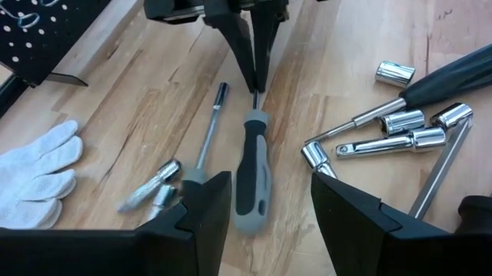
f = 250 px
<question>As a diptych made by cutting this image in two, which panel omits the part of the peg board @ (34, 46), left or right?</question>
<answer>right</answer>
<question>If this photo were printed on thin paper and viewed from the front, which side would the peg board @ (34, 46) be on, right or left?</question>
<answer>left</answer>
